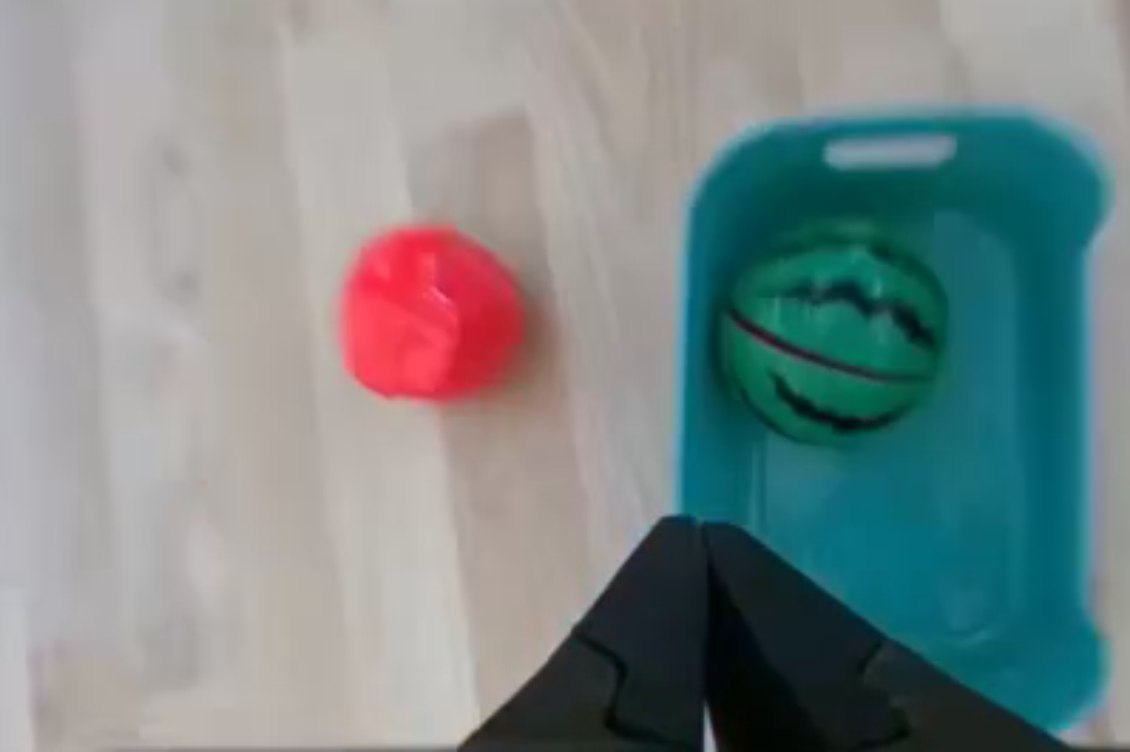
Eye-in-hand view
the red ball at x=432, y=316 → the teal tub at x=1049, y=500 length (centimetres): 18.3
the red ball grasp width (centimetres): 5.4
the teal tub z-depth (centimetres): 25.8
